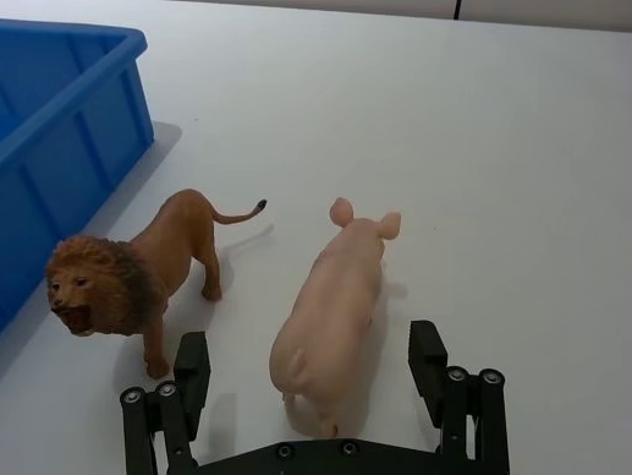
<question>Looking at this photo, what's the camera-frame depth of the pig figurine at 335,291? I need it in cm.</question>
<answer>The pig figurine at 335,291 has a depth from the camera of 18.0 cm.</answer>
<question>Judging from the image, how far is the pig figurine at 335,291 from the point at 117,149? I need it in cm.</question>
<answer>In the real scene, the pig figurine at 335,291 and the point at 117,149 are separated by 17.7 cm, point to point.</answer>
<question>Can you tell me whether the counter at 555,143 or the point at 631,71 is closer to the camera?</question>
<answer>Measured from the camera, the closer of the counter at 555,143 and the point at 631,71 is the counter at 555,143.</answer>
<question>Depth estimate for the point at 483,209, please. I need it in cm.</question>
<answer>The camera is separated from the point at 483,209 by 27.5 cm.</answer>
